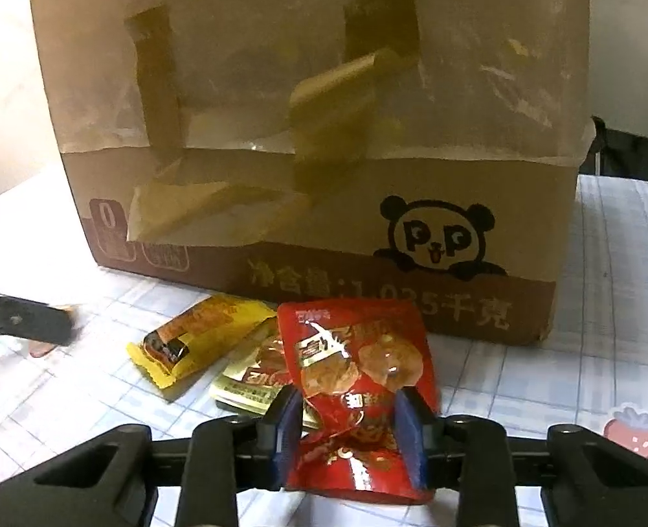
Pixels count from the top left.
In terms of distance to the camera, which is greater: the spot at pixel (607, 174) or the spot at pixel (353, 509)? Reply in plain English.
I think the spot at pixel (607, 174).
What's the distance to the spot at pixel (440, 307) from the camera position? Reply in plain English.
I'd say 21.0 cm.
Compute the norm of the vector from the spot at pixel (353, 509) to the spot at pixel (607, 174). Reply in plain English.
My estimate is 100.6 cm.
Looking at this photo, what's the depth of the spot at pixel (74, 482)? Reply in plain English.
7.3 cm or so.
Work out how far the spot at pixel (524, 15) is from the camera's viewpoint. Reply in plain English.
It's about 13.8 cm away.
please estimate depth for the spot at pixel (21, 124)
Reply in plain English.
Somewhere near 97.4 cm.
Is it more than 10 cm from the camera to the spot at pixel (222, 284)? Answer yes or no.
yes
